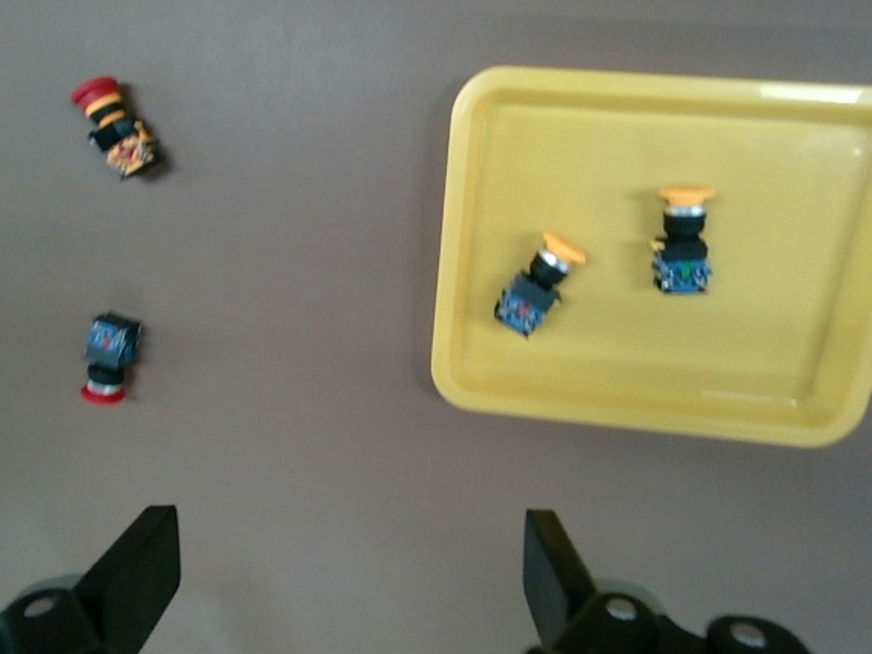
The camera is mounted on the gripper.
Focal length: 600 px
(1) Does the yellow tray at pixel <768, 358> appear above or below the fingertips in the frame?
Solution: above
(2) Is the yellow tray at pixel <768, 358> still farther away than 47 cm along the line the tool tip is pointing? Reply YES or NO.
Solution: NO
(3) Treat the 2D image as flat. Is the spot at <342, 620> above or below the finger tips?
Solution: below
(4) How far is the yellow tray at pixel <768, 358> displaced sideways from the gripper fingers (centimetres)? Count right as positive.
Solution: 31.2
